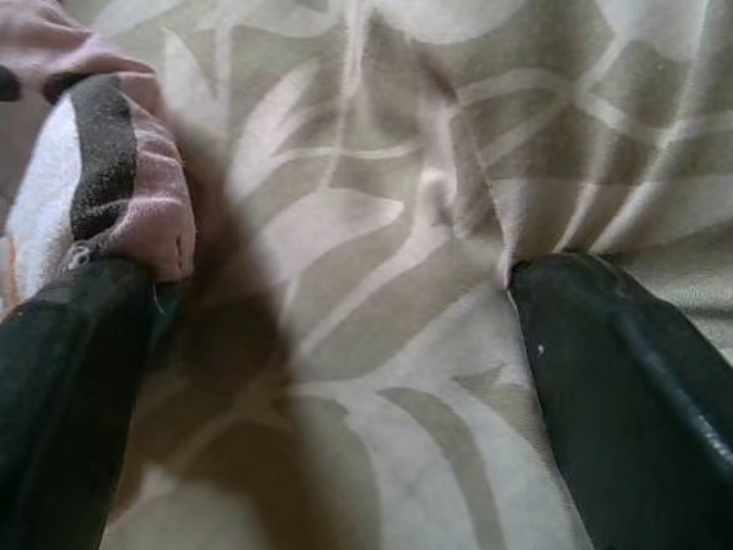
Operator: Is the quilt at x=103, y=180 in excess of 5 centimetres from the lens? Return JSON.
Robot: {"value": true}
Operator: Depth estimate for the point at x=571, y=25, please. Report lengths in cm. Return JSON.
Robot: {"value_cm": 8.5}
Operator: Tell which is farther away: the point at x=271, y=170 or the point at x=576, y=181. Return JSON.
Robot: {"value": "point at x=271, y=170"}
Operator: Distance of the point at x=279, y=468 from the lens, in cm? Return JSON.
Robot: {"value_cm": 10.2}
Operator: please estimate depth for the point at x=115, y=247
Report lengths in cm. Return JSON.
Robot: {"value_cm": 9.3}
